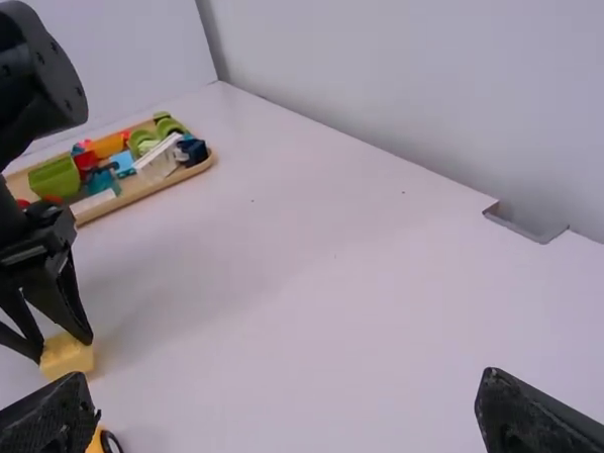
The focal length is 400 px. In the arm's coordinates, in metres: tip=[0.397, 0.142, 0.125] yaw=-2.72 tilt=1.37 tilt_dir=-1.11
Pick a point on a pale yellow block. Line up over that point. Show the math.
Pale yellow block: at (64, 356)
Spot straight below the gripper: below the image
Error right in the image ≈ -0.197 m
Error up in the image ≈ 0.135 m
Image right, in the arm's axes = (cos(yaw), sin(yaw)) = (cos(-2.72), sin(-2.72)) = (-0.912, -0.409)
Image up, in the arm's axes = (-sin(yaw), cos(yaw)) = (0.409, -0.912)
Move = error right × image right + error up × image up = -0.197 × (-0.912, -0.409) + 0.135 × (0.409, -0.912) = (0.235, -0.043) m
Target = tip + move = (0.397, 0.142) + (0.235, -0.043) = (0.632, 0.099) m
Length of the move = √(0.235² + (-0.043)²) = 0.239 m
Lined up before moving (within 0.02 m)? 0.239 ≥ 0.02, so no
